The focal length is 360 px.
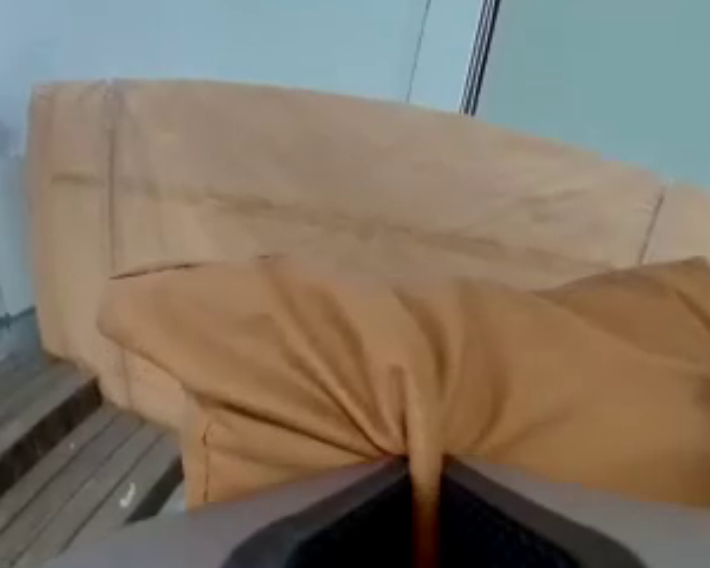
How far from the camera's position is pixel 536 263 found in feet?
2.098

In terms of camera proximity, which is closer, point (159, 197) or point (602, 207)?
point (602, 207)

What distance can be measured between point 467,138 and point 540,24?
39.6cm

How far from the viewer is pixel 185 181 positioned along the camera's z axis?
76.0 centimetres

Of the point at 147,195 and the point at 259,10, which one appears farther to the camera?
the point at 147,195

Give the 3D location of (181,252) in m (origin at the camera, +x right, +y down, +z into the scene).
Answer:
(-0.412, -0.073, 0.823)

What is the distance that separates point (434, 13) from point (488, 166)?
1.047 feet

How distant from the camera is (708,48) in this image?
51.2 cm

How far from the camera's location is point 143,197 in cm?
79.9

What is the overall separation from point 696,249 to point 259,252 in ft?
3.081

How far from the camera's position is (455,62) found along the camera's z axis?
0.586m

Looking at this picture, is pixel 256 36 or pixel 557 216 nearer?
pixel 557 216

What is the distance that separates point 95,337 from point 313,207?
2.605ft

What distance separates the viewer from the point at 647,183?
1.722 ft

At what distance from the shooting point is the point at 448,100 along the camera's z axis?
0.613m

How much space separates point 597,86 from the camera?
646 millimetres

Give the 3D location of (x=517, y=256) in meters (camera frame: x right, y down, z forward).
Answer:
(0.314, -0.053, 0.644)

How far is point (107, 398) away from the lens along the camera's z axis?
3.339 feet

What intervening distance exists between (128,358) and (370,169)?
0.861 metres

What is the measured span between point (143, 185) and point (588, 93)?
3.506 feet

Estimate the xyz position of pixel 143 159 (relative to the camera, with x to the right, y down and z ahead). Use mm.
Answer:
(-498, -281, 766)
